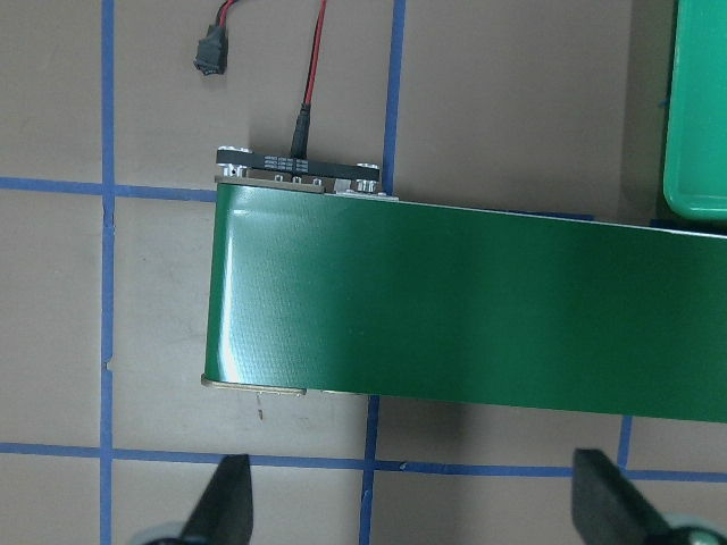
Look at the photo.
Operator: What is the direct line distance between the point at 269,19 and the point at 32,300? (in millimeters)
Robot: 317 millimetres.
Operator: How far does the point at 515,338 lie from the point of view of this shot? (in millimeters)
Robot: 404 millimetres.
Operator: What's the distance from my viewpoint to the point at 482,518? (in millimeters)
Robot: 502 millimetres.
